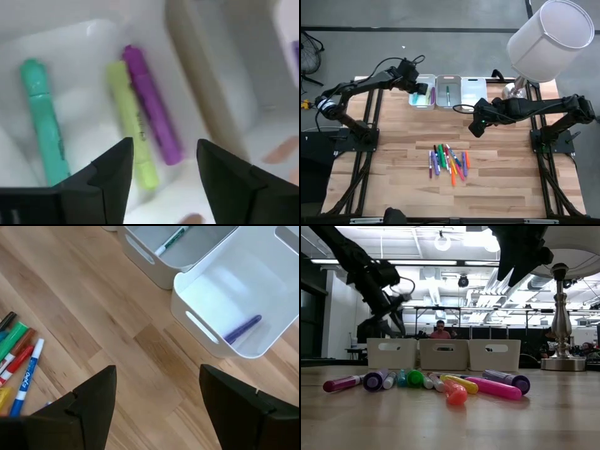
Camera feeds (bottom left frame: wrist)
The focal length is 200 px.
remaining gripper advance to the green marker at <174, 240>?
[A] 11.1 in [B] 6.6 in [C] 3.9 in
[A]
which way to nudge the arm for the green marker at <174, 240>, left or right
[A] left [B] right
[B]
